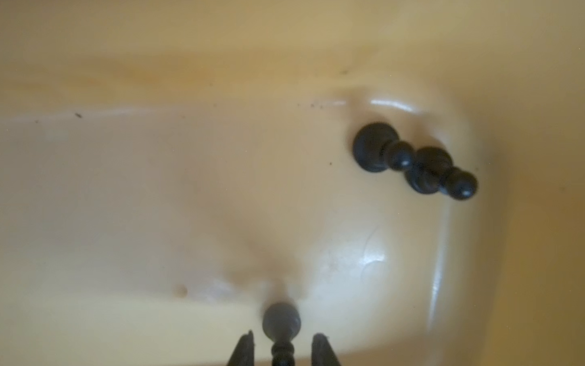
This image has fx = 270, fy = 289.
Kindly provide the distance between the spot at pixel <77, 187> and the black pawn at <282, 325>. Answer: 0.088 meters
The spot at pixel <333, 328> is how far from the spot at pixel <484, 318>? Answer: 0.057 meters
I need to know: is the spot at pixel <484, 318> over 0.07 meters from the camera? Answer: yes
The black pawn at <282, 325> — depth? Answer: 0.104 meters
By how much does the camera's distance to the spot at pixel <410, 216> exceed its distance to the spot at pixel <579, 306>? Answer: 0.033 meters
